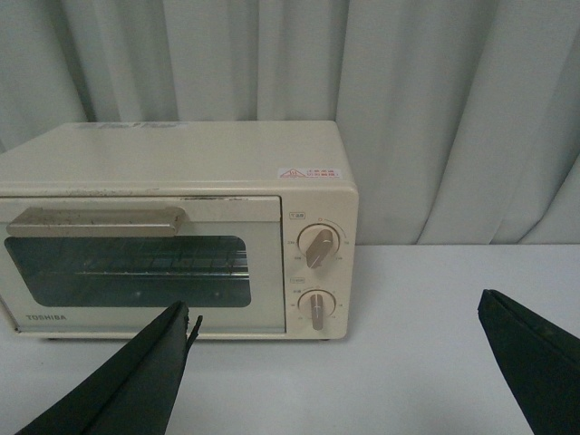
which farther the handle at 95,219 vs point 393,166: point 393,166
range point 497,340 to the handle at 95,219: 284 millimeters
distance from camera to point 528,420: 84 millimeters
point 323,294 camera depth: 346 millimeters
